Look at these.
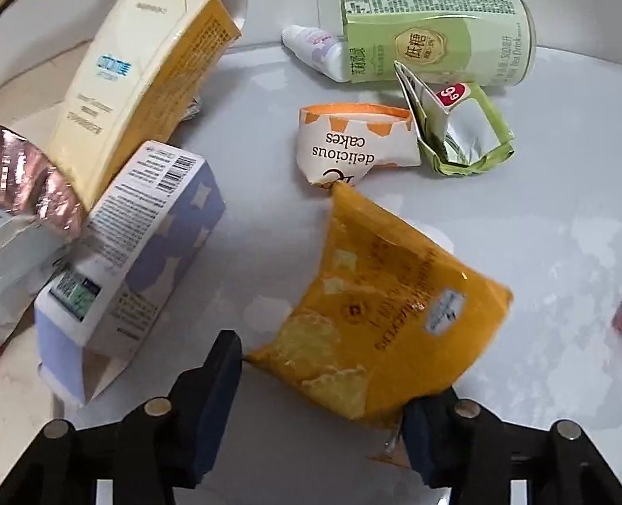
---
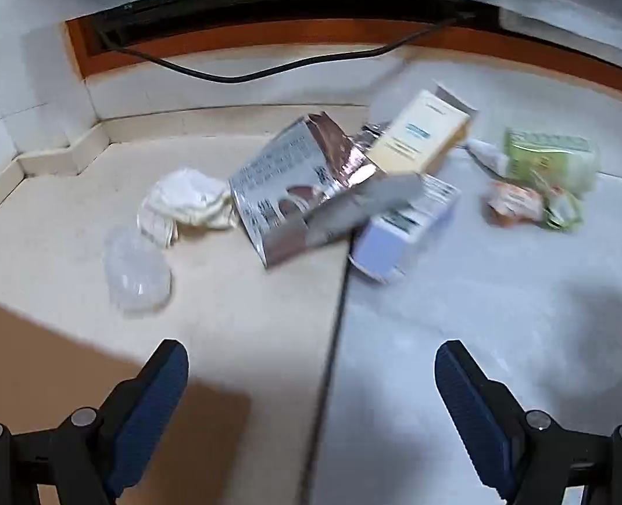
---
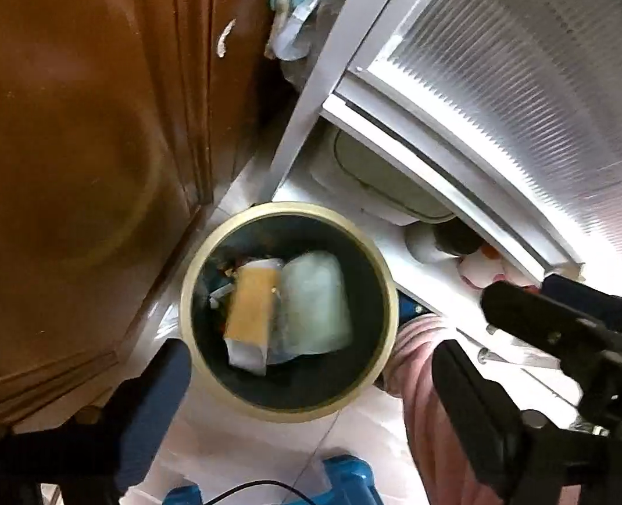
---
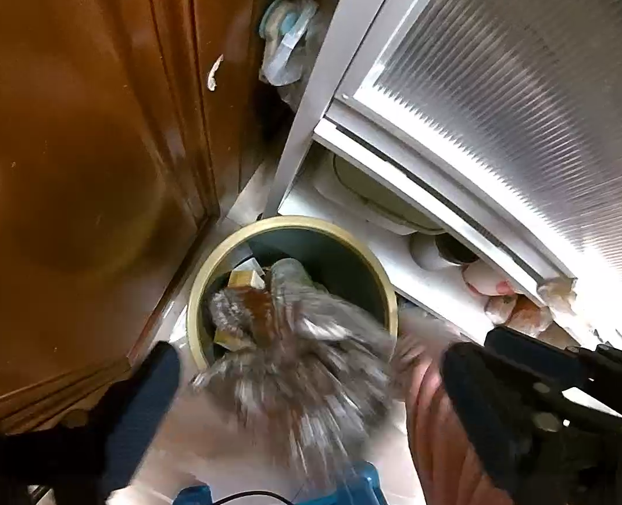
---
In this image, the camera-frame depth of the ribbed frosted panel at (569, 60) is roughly 11 centimeters.
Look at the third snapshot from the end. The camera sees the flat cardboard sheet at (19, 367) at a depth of 22 centimeters.
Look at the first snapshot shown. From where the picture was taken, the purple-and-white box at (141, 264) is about 11 centimeters away.
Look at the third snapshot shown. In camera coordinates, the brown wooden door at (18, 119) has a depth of 8 centimeters.
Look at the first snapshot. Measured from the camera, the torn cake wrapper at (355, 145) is 14 centimeters away.
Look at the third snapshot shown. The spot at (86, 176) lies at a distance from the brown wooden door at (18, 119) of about 7 centimeters.
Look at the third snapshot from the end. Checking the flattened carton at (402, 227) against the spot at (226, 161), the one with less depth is the flattened carton at (402, 227).
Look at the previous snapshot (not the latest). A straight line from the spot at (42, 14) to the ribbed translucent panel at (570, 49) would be 21 centimeters long.
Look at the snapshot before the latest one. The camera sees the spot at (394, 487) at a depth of 60 centimeters.
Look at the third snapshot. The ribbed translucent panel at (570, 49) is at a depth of 12 centimeters.
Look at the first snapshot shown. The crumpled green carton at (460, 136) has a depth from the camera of 15 centimeters.
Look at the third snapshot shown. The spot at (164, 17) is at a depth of 12 centimeters.
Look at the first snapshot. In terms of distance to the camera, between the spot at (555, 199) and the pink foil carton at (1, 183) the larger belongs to the spot at (555, 199).
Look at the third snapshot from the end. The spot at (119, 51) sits 37 centimeters from the camera.
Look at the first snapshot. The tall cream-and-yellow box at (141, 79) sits 11 centimeters from the camera.
